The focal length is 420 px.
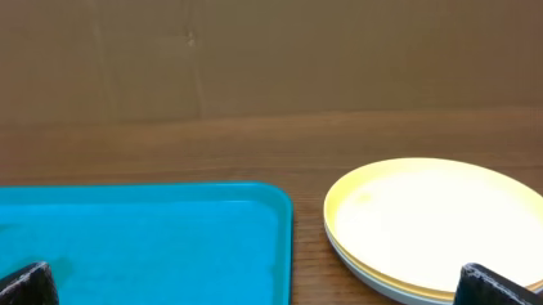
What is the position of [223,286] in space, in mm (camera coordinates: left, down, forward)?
(39, 107, 339)

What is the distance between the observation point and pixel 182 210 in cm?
43.5

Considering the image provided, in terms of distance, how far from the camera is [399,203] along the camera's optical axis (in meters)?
0.407

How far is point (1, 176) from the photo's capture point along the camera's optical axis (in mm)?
537

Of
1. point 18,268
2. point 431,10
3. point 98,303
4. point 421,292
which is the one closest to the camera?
point 421,292

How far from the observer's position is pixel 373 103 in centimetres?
62.6

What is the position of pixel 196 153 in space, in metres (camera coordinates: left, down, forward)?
(0.100, 0.001, 0.552)

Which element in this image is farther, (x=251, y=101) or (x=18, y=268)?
(x=251, y=101)

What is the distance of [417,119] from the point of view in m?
0.590

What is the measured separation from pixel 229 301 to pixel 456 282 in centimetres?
17.1

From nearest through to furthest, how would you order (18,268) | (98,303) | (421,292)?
(421,292), (98,303), (18,268)

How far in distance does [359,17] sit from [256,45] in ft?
0.489

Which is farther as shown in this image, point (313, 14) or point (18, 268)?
point (313, 14)

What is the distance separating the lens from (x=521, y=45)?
0.572 metres

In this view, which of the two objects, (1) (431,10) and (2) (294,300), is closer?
(2) (294,300)

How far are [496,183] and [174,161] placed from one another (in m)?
0.364

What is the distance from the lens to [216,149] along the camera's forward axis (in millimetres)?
559

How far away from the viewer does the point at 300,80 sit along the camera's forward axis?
61.9 cm

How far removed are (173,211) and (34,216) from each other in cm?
15.5

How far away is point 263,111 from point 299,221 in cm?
27.5

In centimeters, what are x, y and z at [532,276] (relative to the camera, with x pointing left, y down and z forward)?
(-18.8, 8.9, 31.3)

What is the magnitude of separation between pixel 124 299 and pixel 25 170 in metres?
0.319

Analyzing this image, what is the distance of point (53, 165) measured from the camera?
55.5 cm
